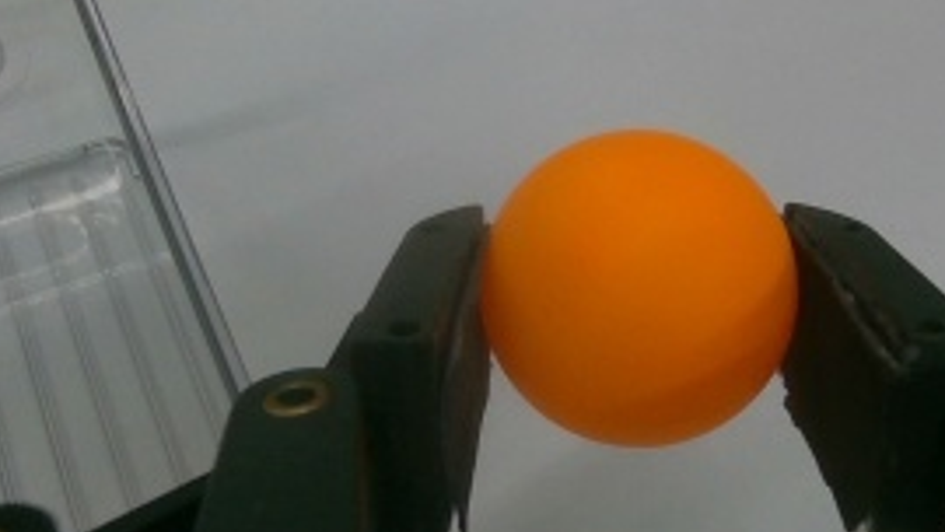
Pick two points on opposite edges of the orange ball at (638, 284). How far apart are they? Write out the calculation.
Actual size ~ 3.2 cm
Edge pixels: (638, 131), (638, 442)
Apparent size = 442 - 131 = 311 px
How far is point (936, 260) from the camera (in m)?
0.25
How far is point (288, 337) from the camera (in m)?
0.19
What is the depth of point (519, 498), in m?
0.18
